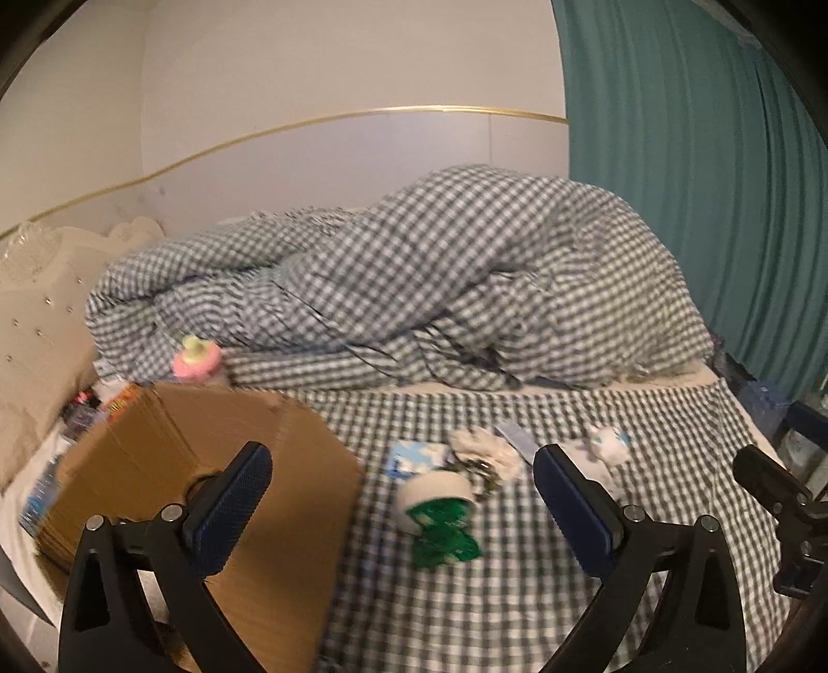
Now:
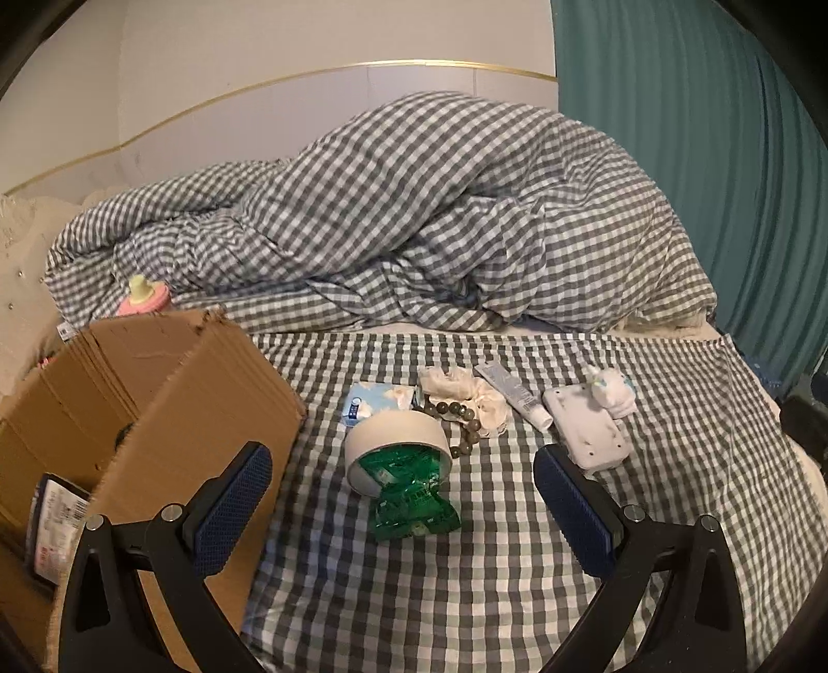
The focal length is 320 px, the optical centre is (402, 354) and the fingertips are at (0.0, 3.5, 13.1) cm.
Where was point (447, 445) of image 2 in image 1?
[472, 493]
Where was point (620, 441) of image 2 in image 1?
[612, 486]
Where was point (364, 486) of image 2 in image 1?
[407, 527]
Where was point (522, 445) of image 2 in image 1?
[532, 491]
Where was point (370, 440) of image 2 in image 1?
[416, 495]
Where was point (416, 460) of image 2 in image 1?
[448, 506]
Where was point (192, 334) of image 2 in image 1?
[268, 411]
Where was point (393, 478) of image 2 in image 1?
[431, 520]
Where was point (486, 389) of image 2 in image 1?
[504, 447]
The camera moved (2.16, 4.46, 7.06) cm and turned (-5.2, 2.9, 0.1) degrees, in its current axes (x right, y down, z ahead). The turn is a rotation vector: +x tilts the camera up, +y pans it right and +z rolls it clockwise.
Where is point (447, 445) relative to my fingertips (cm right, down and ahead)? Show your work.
Same point in image 1: (472, 493)
Lens distortion: too large to triangulate
Depth by eye ≈ 23.4 cm
Right of the camera ≈ 3.4 cm
Down from the camera ≈ 6.9 cm
From the fingertips = (right, down, depth) − fingertips = (3.4, 6.9, 23.4) − (0.0, 3.5, 13.1) = (3.4, 3.4, 10.3) cm
Between the fingers? no
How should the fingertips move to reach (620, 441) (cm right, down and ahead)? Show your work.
Same point in image 1: (612, 486)
Lens distortion: too large to triangulate
Depth by eye ≈ 24.9 cm
Right of the camera ≈ 21.2 cm
Down from the camera ≈ 8.4 cm
From the fingertips = (right, down, depth) − fingertips = (21.2, 8.4, 24.9) − (0.0, 3.5, 13.1) = (21.2, 4.9, 11.8) cm
Between the fingers? no
